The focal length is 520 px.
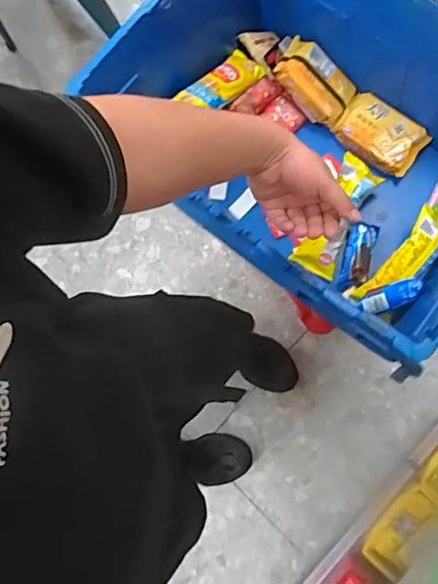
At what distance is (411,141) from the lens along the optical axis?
86.7 centimetres

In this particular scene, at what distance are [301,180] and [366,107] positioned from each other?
46.2cm

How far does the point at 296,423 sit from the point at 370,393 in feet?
0.669

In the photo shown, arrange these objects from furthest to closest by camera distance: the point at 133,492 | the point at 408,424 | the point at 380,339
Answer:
1. the point at 408,424
2. the point at 380,339
3. the point at 133,492

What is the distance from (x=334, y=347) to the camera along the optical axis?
4.397 feet

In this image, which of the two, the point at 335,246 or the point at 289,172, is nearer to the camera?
the point at 289,172

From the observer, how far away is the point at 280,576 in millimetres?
1318

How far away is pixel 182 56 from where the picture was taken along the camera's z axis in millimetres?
915

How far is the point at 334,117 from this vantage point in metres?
0.889

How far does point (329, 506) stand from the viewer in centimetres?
131.8

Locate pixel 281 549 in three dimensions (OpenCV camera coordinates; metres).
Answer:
(0.162, 0.629, 1.324)

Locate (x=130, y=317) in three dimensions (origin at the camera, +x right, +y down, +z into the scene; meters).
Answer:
(-0.102, 0.028, 0.650)

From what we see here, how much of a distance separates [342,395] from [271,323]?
0.853ft

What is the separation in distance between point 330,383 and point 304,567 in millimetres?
441

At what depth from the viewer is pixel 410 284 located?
0.785m

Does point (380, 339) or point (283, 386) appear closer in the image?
point (380, 339)

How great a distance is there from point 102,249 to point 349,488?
90.7cm

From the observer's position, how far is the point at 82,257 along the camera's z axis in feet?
4.884

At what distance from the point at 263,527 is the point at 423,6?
3.921 ft

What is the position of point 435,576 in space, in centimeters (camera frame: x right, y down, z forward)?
(32.8, 42.7, 77.9)

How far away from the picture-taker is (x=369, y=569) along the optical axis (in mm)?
1017

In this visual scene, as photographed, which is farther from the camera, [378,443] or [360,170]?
[378,443]

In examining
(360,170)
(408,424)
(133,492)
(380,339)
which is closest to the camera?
(133,492)
